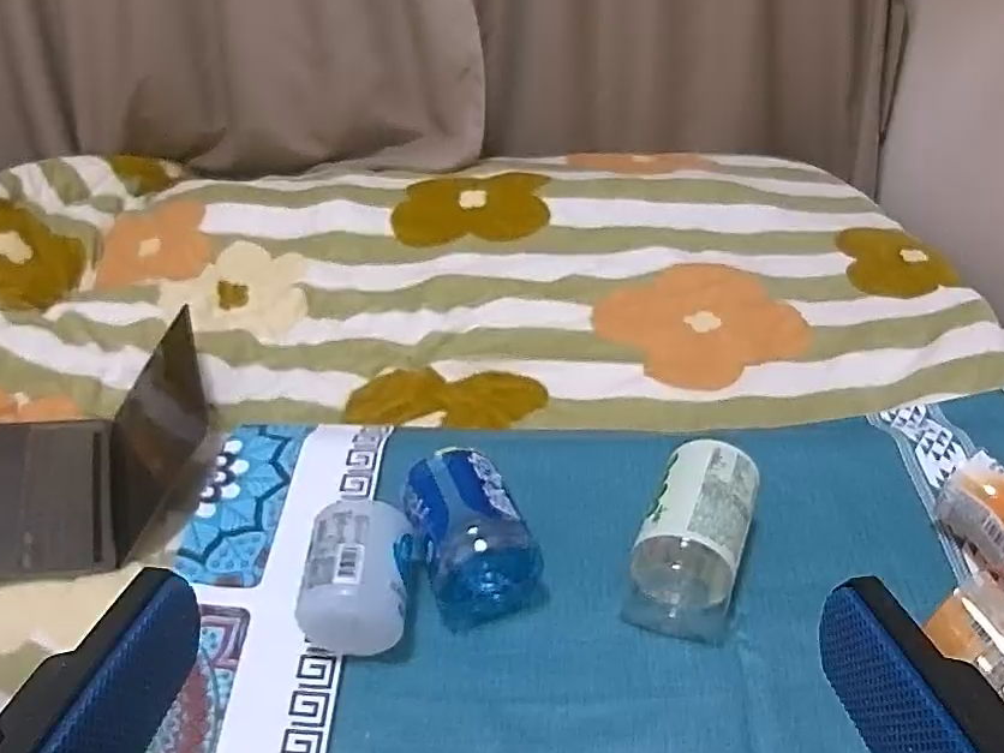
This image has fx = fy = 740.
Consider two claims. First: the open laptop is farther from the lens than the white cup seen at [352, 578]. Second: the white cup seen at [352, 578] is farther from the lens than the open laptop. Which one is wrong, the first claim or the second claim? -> The second claim
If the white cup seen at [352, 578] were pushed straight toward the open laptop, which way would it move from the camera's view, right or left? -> Left
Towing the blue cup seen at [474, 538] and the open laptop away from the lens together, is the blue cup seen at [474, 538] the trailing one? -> Yes
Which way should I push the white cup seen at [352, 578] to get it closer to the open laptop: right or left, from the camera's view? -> Left
